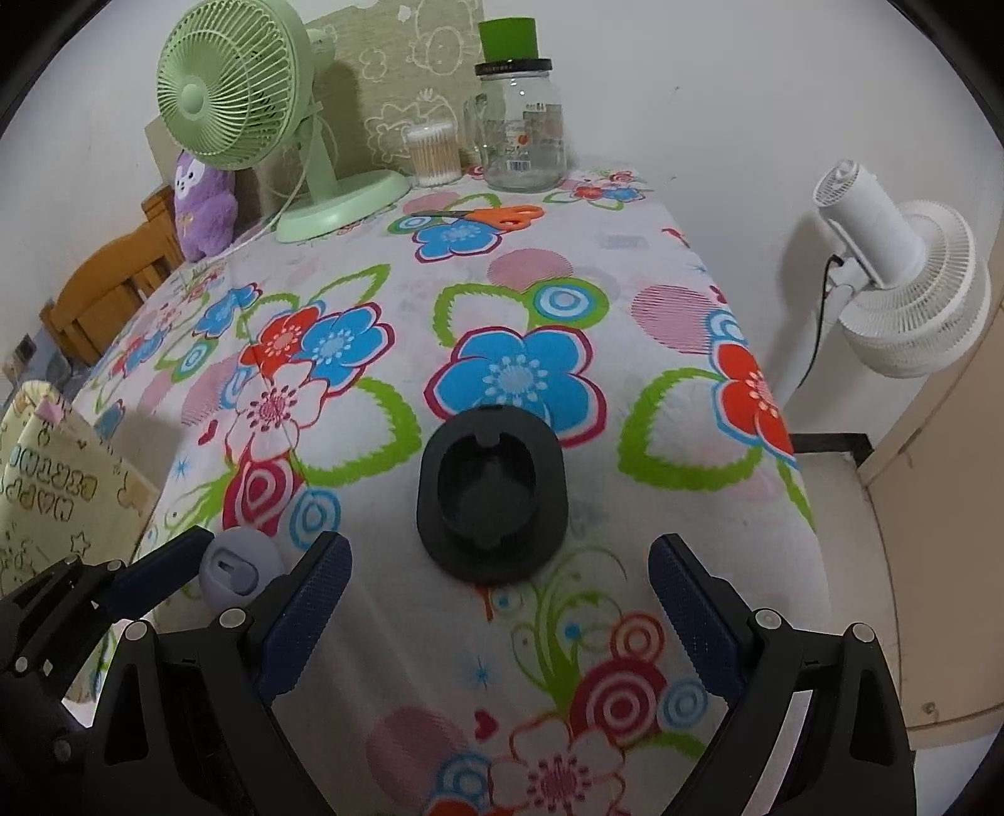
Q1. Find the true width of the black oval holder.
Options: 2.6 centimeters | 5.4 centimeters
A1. 5.4 centimeters

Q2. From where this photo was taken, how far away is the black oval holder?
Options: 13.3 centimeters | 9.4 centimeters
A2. 13.3 centimeters

